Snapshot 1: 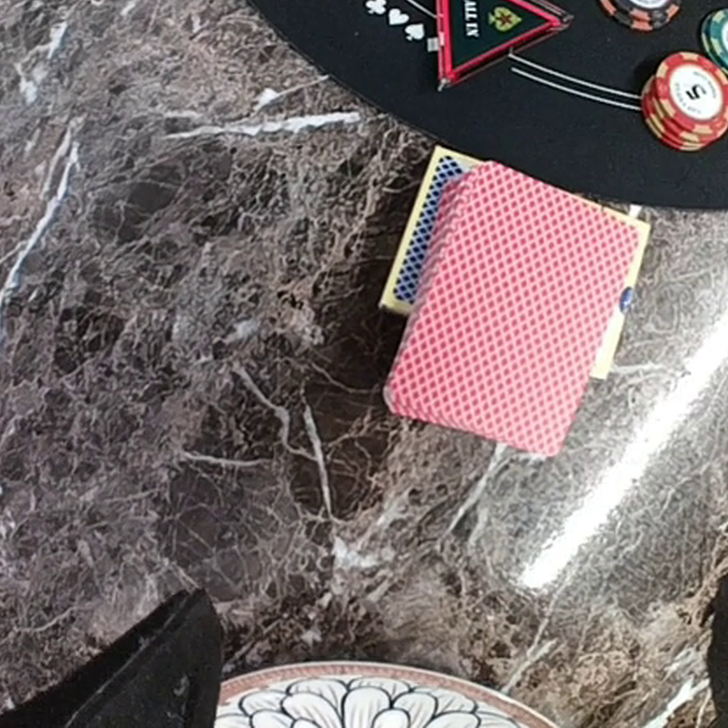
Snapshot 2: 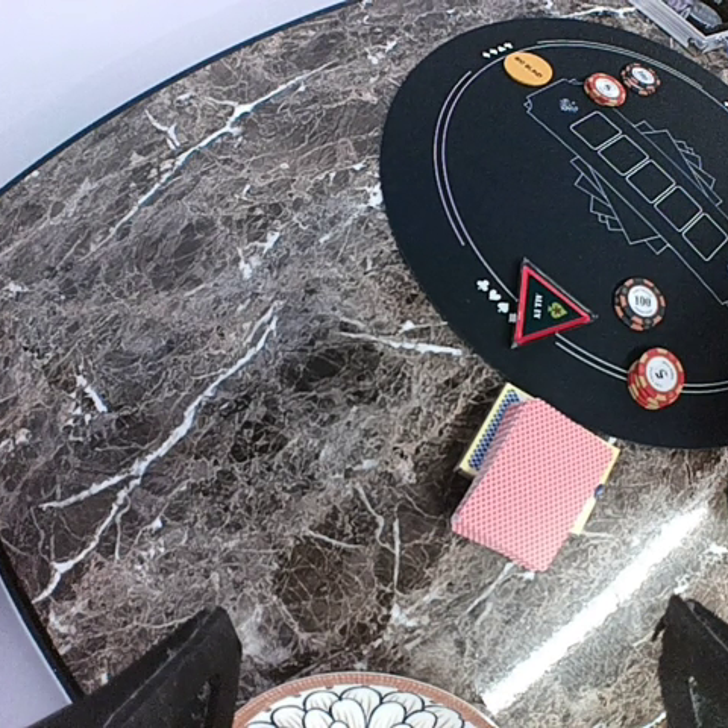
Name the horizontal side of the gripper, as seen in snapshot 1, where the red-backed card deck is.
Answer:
right
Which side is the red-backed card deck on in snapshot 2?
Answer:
right
